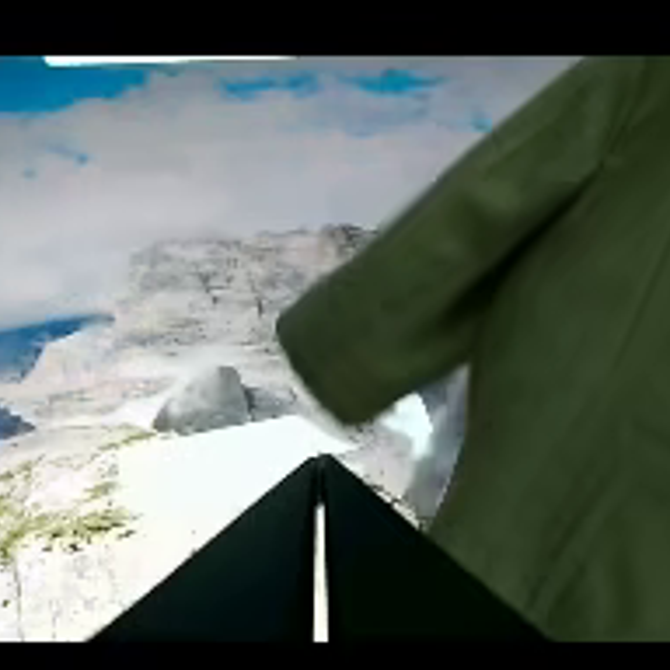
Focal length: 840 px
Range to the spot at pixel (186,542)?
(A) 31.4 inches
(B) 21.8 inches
(B)
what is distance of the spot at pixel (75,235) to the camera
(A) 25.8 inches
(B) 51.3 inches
(A)
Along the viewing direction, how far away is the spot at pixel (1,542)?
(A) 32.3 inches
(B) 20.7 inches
(B)
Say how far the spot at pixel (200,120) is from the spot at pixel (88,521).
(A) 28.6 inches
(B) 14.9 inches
(B)
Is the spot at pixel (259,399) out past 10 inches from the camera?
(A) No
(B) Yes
(B)
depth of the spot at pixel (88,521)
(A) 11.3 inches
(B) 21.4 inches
(B)
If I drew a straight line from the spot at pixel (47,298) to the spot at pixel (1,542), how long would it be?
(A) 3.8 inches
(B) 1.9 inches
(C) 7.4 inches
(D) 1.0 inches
(C)
